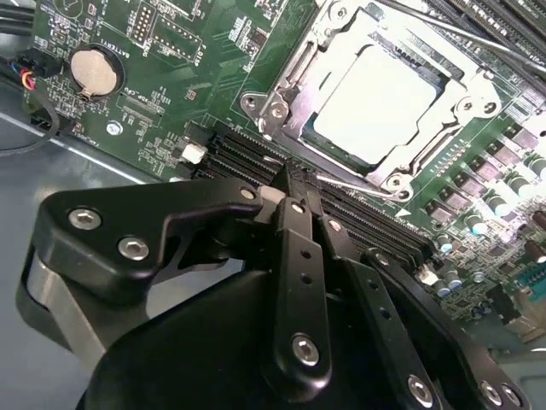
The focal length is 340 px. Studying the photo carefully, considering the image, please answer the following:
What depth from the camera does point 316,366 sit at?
2.39 inches

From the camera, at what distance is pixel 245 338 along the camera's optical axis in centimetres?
6.7

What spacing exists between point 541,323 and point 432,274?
0.076m

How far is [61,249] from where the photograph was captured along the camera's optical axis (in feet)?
0.213

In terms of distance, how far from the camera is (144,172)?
0.182m

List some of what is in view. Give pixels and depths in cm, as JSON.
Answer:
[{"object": "coin cell battery", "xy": [95, 72], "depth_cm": 14.7}, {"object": "thin metal lever", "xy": [363, 187], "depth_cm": 17.9}, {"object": "cpu cover", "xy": [294, 72], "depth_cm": 14.3}]

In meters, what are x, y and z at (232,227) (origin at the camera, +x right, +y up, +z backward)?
(-0.012, -0.008, -0.106)

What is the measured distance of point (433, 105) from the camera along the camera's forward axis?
0.482ft

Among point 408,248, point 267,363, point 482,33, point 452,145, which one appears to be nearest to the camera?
point 267,363

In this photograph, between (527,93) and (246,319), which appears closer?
(246,319)

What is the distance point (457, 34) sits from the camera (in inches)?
5.34

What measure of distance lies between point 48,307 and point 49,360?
0.241 meters

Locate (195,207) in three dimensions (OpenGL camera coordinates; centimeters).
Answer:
(-2.0, -0.1, -9.2)

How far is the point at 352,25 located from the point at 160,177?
119mm

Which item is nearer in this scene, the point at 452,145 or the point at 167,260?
the point at 167,260

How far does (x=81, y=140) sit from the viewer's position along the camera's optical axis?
0.567 feet

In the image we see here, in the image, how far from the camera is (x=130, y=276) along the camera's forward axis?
0.065 meters

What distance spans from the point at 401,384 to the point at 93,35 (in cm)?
16.8
